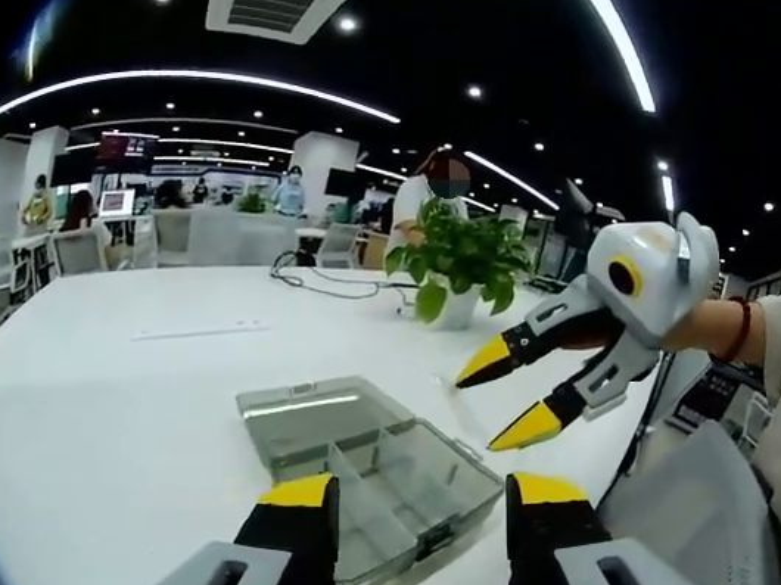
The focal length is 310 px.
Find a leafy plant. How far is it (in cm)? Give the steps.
Pixel: (466, 254)
Opposite edges: (395, 249), (515, 285)
Span in pixels = sqrt((515 - 395)^2 + (285 - 249)^2) = 125 px
True span ≈ 30.0 cm
Depth = focal length * true span / span in pixels = 310 * 30.0 / 125 = 74.4 cm
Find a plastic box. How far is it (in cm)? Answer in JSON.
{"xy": [417, 489], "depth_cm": 25.2}
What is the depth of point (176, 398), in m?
0.28
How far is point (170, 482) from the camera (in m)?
0.18
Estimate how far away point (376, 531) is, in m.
0.21
